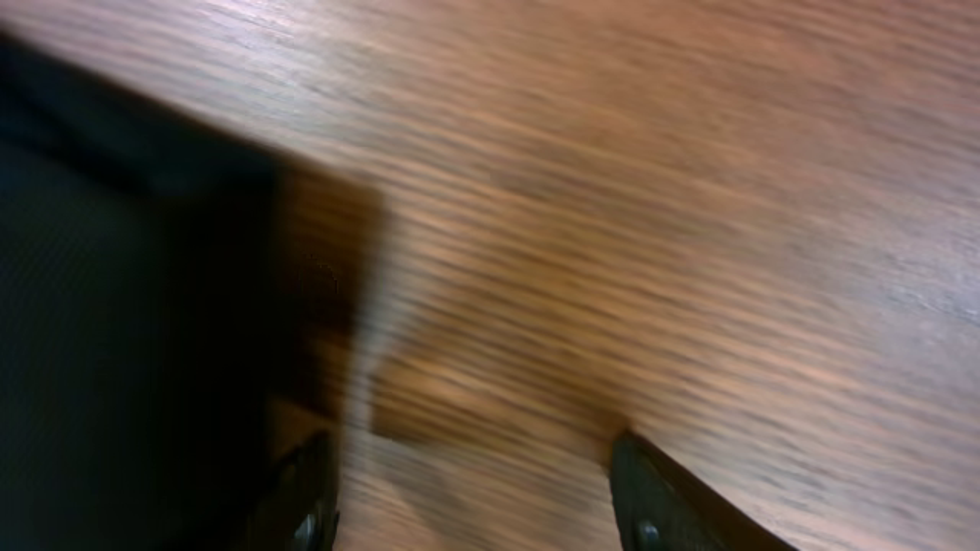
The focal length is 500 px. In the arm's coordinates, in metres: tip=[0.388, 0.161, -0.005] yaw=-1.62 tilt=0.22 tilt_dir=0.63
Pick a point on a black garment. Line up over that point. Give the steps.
Black garment: pixel (141, 319)
Spot straight below the gripper: (489, 436)
Gap right in the picture ≈ -0.074 m
Gap up in the picture ≈ 0.022 m
Picture right, in the arm's axes = (cos(yaw), sin(yaw)) = (cos(-1.62), sin(-1.62)) = (-0.049, -0.999)
Picture up, in the arm's axes = (-sin(yaw), cos(yaw)) = (0.999, -0.049)
Move = gap right × picture right + gap up × picture up = -0.074 × (-0.049, -0.999) + 0.022 × (0.999, -0.049) = (0.026, 0.073) m
Target = tip + move = (0.388, 0.161) + (0.026, 0.073) = (0.414, 0.234) m
Length of the move = √(0.026² + 0.073²) = 0.077 m
Lined up to begin with (within 0.02 m)? 0.077 ≥ 0.02, so no
